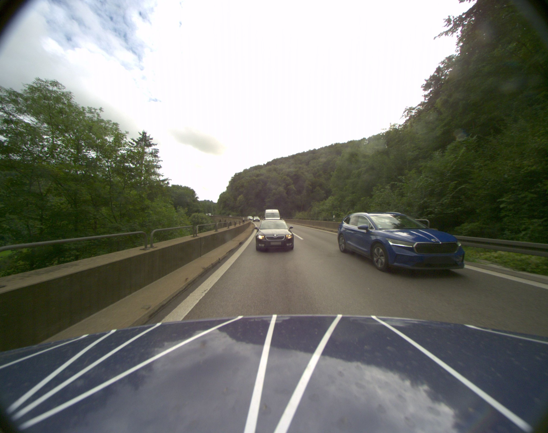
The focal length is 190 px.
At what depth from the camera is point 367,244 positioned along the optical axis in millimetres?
6351

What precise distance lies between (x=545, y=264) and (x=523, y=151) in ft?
26.4

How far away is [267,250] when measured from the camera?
8262 millimetres

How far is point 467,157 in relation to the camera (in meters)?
11.0

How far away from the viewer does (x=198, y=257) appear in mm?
6575

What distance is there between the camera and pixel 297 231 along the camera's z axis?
67.3 ft

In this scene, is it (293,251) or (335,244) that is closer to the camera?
(335,244)

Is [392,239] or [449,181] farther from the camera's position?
[449,181]

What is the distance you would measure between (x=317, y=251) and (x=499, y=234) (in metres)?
8.12

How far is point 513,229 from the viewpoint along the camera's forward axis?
7.86 m

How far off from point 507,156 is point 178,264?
13.8 meters

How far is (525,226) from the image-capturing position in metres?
7.62

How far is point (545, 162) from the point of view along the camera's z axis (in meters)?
7.20

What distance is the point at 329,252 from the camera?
8765 millimetres

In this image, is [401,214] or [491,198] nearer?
[491,198]

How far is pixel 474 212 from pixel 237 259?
41.4 ft

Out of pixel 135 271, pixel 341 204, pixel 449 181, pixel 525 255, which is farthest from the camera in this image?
pixel 341 204

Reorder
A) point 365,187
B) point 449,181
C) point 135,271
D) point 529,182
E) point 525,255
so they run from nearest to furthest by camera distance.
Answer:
point 135,271, point 525,255, point 529,182, point 449,181, point 365,187

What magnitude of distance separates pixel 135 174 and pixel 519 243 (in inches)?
771

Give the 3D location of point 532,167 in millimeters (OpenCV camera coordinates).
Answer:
(10182, -2015, 7627)

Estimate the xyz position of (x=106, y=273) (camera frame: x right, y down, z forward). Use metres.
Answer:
(-2.69, 0.87, 3.06)

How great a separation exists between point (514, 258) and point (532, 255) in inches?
13.6

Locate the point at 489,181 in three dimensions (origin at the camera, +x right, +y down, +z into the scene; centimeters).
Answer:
(998, -173, 897)
